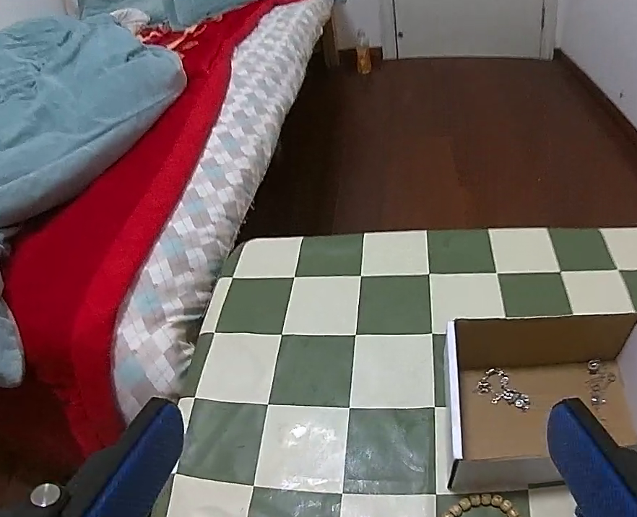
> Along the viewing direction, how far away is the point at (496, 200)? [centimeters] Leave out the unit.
125.5
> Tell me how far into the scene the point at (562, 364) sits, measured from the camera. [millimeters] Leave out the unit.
365
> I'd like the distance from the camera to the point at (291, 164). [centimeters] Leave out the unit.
155.8
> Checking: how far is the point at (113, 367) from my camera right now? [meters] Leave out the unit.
0.437
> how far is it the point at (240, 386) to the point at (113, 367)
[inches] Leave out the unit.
6.0
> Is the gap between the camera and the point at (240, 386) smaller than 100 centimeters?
Yes.
